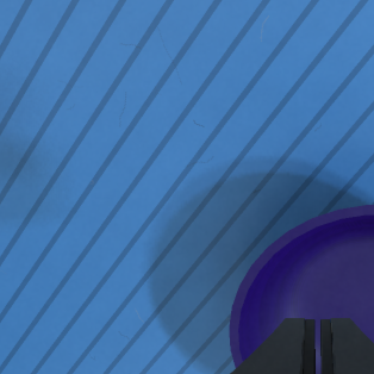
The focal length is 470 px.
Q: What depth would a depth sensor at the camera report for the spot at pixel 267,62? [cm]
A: 14.8
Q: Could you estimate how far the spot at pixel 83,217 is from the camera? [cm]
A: 18.2
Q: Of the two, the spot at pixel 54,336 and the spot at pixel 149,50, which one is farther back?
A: spot at pixel 54,336
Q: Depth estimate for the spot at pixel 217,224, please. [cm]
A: 16.9
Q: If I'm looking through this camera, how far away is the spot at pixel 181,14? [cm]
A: 15.1
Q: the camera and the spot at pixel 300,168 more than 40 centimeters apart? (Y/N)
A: N
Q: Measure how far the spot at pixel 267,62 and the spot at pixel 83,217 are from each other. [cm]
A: 8.6
